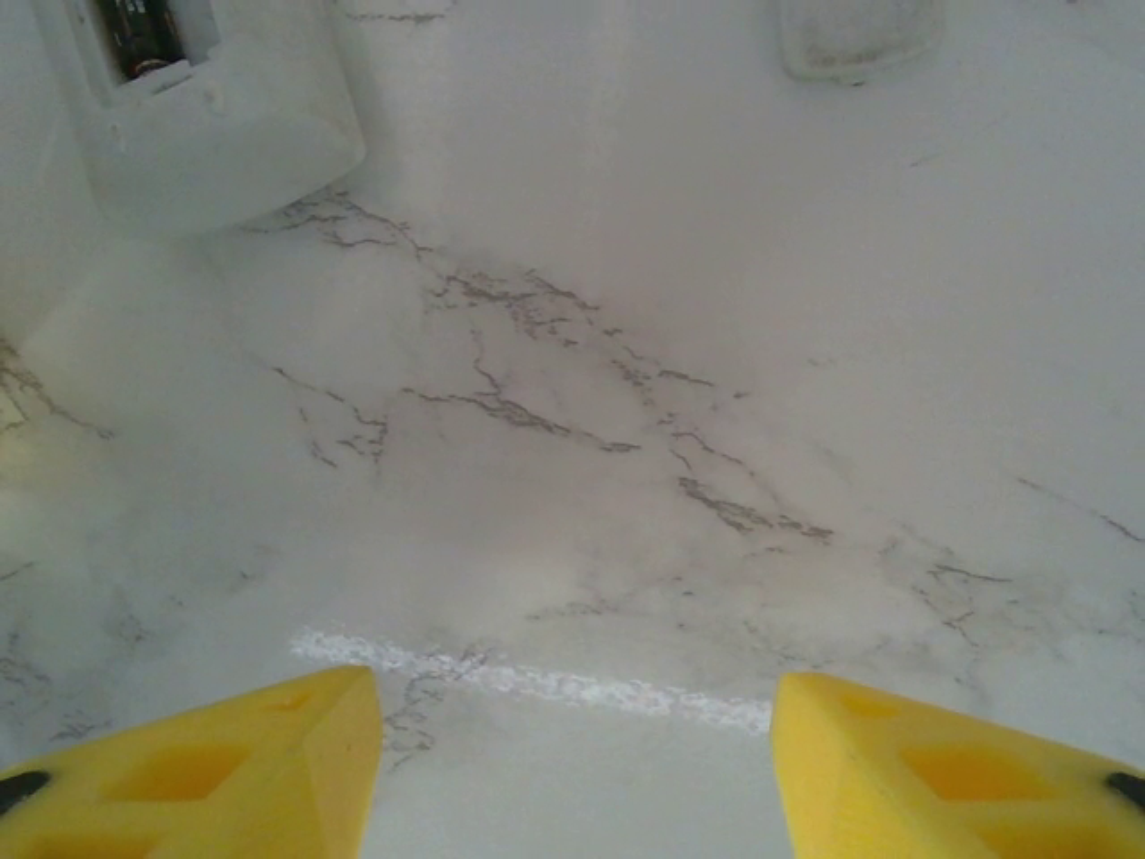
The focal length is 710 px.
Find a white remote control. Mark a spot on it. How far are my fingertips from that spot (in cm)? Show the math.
Where the fingertips would meet: pixel (576, 707), depth ≈ 9.3 cm
White remote control: pixel (233, 117), depth ≈ 11.4 cm
Forward = object depth − fingertip depth = 11.4 − 9.3 = 2.1 cm
Right of the fingertips ≈ -5.6 cm
Down from the fingertips ≈ -8.8 cm
Distance = √(forward² + right² + down²) = √(2.1² + (-5.6)² + (-8.8)²) = 10.6 cm
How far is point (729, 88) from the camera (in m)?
0.12
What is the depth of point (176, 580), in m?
0.15
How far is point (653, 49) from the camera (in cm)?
12.5
